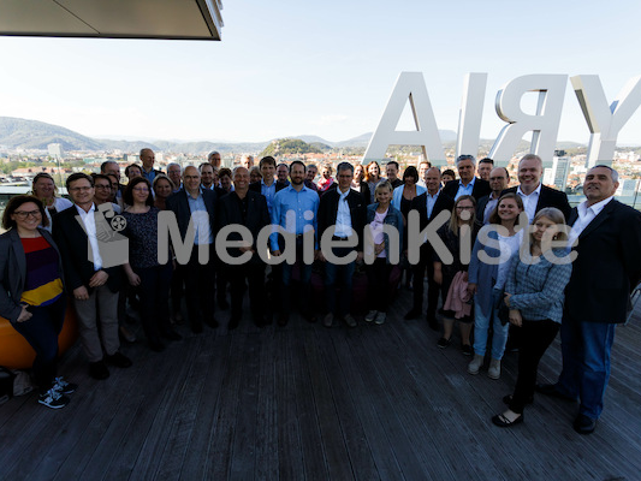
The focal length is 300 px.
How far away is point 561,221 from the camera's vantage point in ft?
5.94

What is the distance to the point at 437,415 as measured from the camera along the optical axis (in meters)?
2.20

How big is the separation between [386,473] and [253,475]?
789 millimetres

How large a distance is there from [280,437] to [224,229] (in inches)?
79.5

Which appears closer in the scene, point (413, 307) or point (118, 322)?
point (118, 322)

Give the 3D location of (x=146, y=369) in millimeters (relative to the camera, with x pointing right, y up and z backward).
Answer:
(-1582, -1176, -2735)

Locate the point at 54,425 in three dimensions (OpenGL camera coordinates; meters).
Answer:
(-1.87, -1.30, -2.13)

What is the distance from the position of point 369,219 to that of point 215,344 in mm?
2136

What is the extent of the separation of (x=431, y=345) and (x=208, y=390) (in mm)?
2189

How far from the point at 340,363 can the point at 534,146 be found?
7819 mm

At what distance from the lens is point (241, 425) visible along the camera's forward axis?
6.95ft

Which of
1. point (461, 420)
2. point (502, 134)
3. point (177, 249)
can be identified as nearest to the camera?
point (461, 420)

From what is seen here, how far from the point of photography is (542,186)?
2.79 meters

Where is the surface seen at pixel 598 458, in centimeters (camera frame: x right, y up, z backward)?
(176, -138, -185)

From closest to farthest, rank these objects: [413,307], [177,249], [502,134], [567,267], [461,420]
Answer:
[567,267], [461,420], [177,249], [413,307], [502,134]

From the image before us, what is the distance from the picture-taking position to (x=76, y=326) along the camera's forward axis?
116 inches

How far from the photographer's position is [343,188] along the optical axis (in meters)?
3.28

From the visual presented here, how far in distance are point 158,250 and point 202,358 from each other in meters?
1.12

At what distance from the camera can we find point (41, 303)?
7.28 feet

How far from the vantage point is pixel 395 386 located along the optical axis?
2.51m

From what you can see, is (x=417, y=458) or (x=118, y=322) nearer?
(x=417, y=458)

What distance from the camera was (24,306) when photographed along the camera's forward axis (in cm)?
212

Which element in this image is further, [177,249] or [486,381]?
[177,249]
